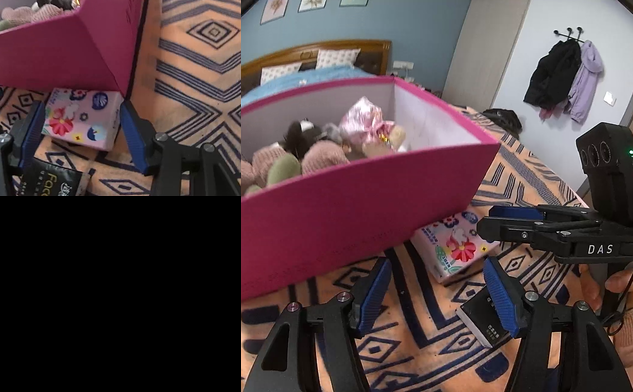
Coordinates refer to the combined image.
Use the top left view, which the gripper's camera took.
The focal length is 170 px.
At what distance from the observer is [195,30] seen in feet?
0.610

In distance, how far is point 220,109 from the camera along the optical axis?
0.455ft

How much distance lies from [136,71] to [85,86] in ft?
0.190

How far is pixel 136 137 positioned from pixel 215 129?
8.8 cm

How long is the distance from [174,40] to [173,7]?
0.068 metres

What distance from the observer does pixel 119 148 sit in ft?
0.503

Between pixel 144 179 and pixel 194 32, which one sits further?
pixel 194 32

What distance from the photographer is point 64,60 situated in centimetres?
13.0

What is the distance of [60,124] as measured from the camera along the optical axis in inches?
5.88

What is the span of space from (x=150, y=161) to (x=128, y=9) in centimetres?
16.1

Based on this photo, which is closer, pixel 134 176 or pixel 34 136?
pixel 34 136

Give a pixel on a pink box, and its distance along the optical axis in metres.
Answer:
(46, 54), 0.126 metres

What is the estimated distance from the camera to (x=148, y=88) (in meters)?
0.173

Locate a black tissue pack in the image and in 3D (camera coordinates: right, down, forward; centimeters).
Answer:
(52, 190), at (-5.3, 8.5, 12.7)

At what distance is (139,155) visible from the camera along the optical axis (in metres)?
0.080

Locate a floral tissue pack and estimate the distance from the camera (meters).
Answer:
(80,121), 0.146 meters

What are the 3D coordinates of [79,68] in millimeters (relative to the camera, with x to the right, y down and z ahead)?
(-33, -24, 135)

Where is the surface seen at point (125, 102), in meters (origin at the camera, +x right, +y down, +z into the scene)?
(0.004, 0.003, 0.120)

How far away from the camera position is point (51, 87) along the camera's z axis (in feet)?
0.621
